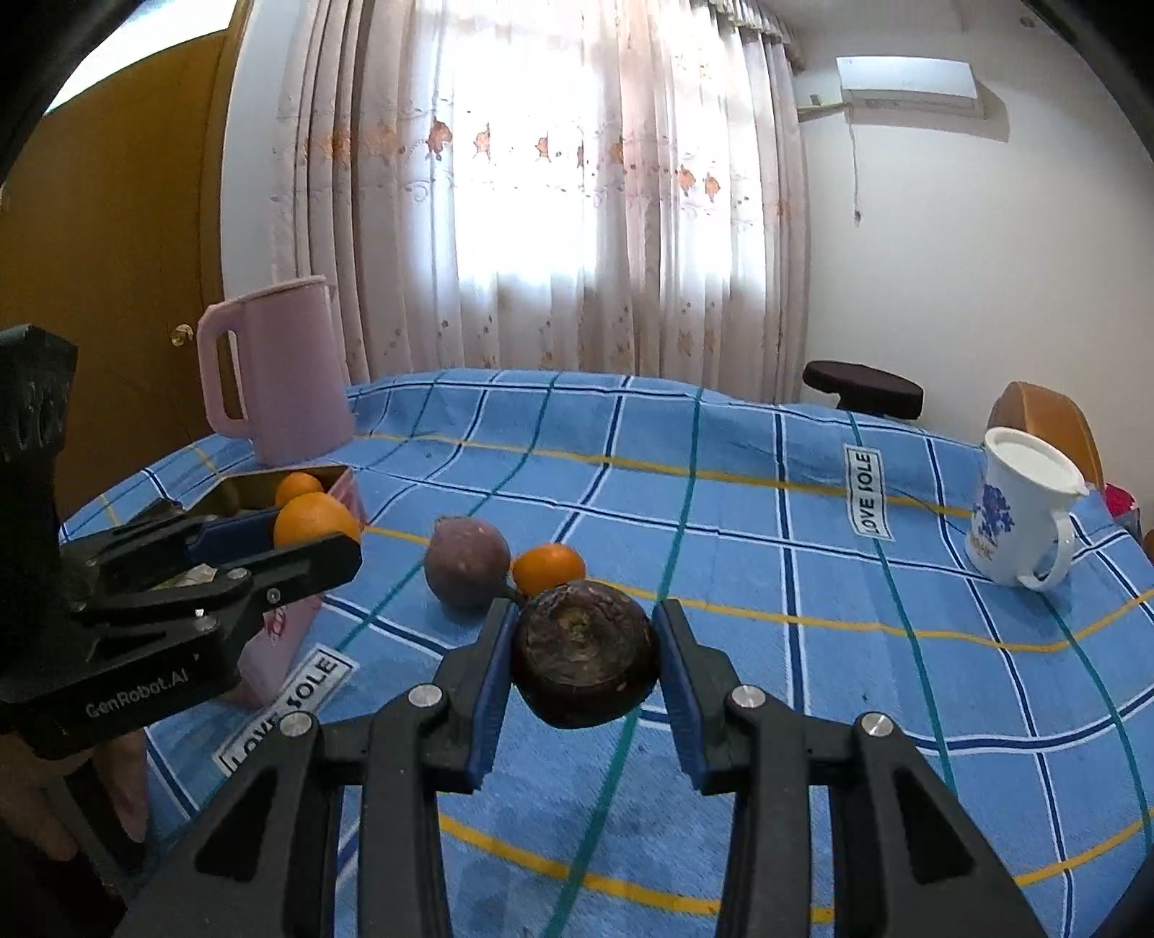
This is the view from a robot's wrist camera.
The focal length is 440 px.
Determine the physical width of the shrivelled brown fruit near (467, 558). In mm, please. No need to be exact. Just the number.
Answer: 45
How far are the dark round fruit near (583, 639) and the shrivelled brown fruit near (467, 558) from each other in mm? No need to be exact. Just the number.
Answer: 128
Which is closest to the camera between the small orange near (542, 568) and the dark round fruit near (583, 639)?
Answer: dark round fruit
